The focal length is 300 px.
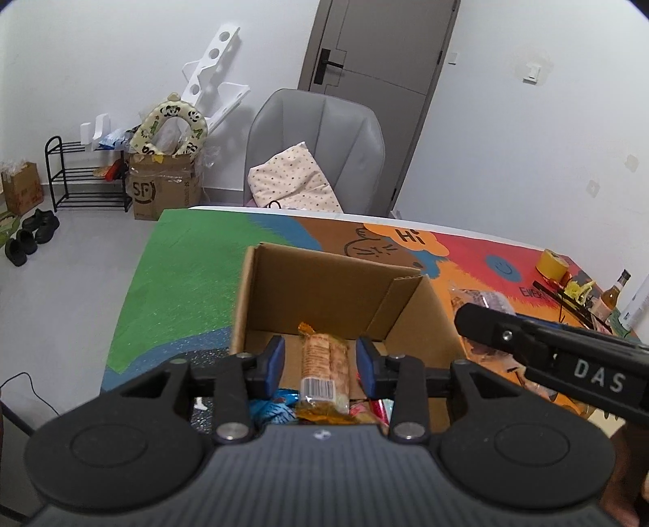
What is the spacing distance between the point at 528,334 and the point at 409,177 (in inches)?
83.04

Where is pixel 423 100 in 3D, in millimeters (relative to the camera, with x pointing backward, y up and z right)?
(-1739, 1164, 696)

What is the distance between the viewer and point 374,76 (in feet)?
5.248

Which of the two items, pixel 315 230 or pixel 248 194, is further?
pixel 248 194

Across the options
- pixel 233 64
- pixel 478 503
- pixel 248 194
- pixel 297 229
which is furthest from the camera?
pixel 233 64

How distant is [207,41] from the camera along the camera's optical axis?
1265mm

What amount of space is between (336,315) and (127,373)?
205 millimetres

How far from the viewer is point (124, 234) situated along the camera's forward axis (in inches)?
58.66

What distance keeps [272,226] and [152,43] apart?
1.698 metres

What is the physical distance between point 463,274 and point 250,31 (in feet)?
5.673

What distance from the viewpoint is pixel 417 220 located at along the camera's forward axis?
6.228 ft

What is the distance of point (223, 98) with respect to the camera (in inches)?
56.99

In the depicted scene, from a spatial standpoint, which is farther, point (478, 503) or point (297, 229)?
point (297, 229)

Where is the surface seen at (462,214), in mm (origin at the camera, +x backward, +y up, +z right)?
(-1477, 309, 756)

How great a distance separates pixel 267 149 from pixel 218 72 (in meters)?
0.972

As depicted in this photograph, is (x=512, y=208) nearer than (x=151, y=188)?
Yes

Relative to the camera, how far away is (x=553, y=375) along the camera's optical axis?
3.39 inches

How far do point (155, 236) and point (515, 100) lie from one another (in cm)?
153.7

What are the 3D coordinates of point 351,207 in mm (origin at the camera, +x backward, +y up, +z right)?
(-1044, 225, 107)

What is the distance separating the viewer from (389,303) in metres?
0.280

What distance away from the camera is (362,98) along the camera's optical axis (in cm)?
168.7

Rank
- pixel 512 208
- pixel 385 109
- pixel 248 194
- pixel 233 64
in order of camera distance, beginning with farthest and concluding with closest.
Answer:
pixel 385 109 > pixel 233 64 > pixel 512 208 > pixel 248 194

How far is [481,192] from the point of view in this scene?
1336 millimetres
